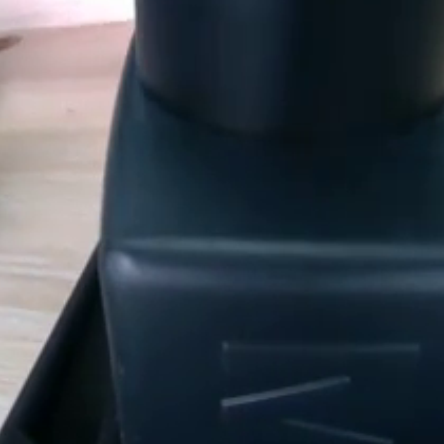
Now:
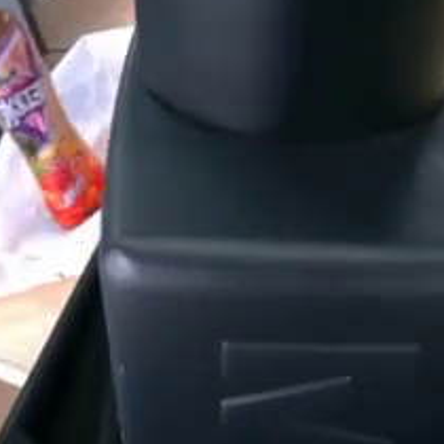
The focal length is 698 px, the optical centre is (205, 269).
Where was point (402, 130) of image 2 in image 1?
on the gripper
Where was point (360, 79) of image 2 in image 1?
on the gripper
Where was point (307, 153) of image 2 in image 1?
on the gripper
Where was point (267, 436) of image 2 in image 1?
on the gripper
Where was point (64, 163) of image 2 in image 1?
out of view
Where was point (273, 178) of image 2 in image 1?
on the gripper
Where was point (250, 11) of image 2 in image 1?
on the gripper
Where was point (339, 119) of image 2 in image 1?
on the gripper
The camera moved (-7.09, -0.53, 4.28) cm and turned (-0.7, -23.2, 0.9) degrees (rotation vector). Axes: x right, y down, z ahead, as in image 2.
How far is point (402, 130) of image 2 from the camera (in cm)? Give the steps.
Match in image 1: it moves with the camera, so can't triangulate
Depth by eye ~ 6.5 cm
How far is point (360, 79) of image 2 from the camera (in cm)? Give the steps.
Match in image 1: it moves with the camera, so can't triangulate
Depth by eye ~ 6.1 cm
